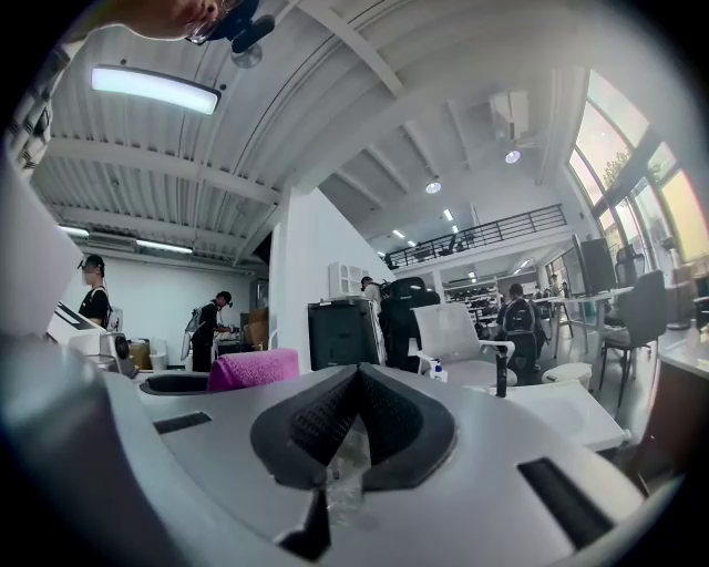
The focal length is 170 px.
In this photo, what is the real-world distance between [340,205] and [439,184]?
375.0 centimetres

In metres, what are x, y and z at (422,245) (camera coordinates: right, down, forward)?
(2.648, -1.452, 6.274)

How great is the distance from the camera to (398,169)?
5.421 metres

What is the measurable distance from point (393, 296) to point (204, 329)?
7.388 ft

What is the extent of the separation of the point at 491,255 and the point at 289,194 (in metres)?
6.165

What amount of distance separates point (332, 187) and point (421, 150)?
3371 mm

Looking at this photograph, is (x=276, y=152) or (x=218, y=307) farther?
(x=218, y=307)

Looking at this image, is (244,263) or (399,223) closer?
(244,263)

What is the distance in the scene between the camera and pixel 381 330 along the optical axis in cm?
184.5

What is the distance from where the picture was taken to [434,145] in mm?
4227

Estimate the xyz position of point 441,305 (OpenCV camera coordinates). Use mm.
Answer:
(684, 184, 1243)

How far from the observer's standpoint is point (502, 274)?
16.828 feet

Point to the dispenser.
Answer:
[442,371]

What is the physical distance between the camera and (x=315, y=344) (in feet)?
5.162

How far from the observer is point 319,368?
1.497 m

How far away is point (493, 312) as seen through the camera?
188.54 inches

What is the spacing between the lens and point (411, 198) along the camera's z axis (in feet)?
20.449

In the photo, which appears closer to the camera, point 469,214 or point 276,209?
point 276,209
